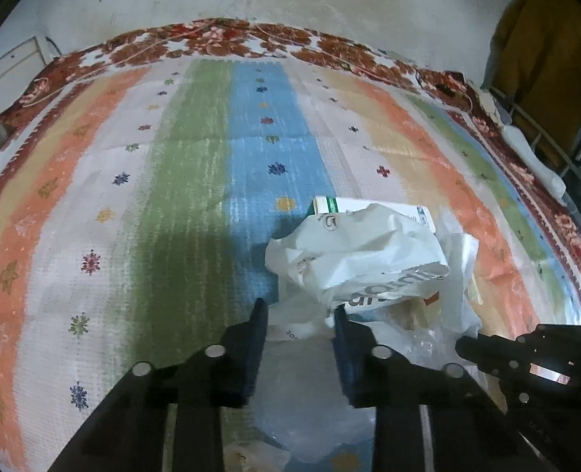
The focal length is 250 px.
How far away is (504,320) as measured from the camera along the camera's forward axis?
21.2cm

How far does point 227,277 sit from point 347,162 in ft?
0.714

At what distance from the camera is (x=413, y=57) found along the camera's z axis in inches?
30.95

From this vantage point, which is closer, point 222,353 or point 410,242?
point 222,353

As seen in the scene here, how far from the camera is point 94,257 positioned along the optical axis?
173 millimetres

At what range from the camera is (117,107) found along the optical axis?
0.328 meters

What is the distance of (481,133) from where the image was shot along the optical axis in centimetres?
66.1

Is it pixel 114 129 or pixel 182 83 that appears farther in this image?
pixel 182 83

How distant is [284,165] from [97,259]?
0.228 m

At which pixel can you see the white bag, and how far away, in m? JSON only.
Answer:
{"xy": [359, 262], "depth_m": 0.113}

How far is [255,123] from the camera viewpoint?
0.335 m

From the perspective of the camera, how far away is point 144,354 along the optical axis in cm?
14.0

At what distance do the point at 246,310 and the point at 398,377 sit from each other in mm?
136

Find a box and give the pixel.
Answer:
[352,205]

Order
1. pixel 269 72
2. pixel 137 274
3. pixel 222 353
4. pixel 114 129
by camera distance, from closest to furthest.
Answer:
pixel 222 353 < pixel 137 274 < pixel 114 129 < pixel 269 72

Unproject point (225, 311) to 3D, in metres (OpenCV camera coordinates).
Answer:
(-0.049, 0.056, 0.175)

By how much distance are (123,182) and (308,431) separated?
0.299 meters

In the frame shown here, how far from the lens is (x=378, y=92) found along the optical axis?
0.569m

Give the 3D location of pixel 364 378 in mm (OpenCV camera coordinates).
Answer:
(23, 44, 65)
